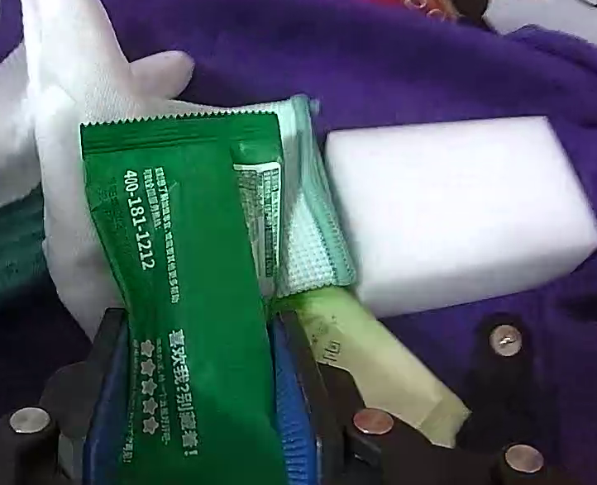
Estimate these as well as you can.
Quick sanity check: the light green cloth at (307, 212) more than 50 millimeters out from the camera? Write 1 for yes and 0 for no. 1
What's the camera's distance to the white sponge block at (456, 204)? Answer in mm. 139
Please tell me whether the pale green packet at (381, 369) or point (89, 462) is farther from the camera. pale green packet at (381, 369)
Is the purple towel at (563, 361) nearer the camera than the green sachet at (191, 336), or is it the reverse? green sachet
